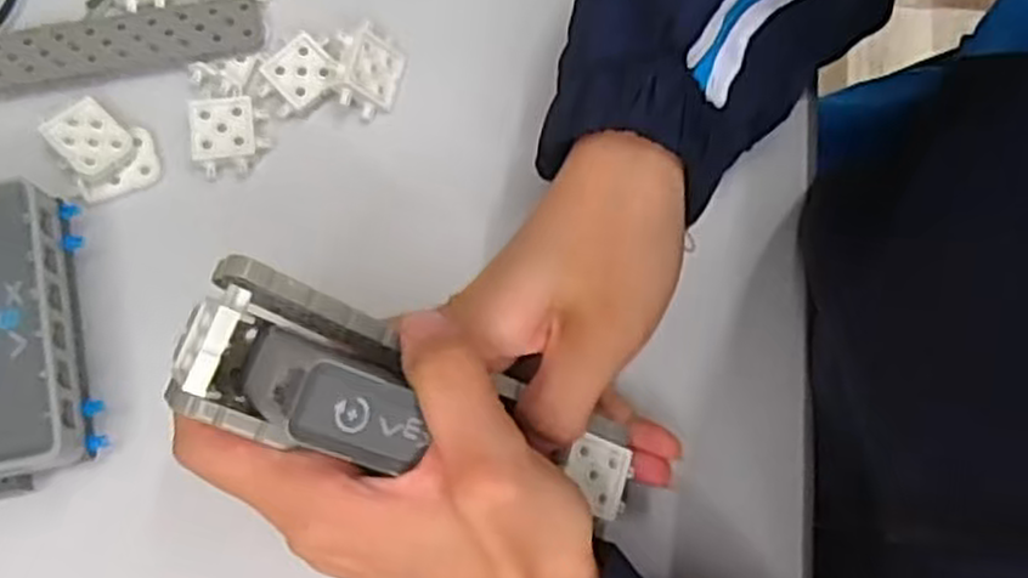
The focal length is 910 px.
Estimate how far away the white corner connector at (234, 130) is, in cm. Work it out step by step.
Edges: (188, 136), (270, 136)
Real size ≈ 3.3 cm
Size in the image = 270 - 188 = 82 px
Depth = focal length · real size / size in the image = 910 · 3.3 / 82 = 36.6 cm
